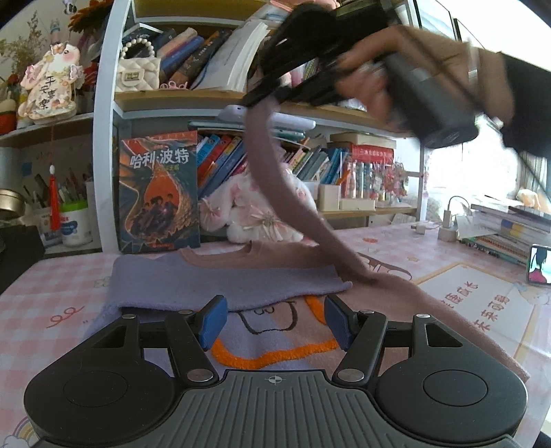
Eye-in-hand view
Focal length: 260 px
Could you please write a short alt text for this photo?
A garment is spread on a checked table, with one part lifted up, in front of cluttered shelves.

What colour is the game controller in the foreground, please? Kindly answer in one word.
Black

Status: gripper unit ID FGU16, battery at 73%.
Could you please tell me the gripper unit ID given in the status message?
The gripper unit ID is FGU16.

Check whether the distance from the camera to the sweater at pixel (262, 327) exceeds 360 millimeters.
No

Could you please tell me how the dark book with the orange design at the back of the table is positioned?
Standing upright

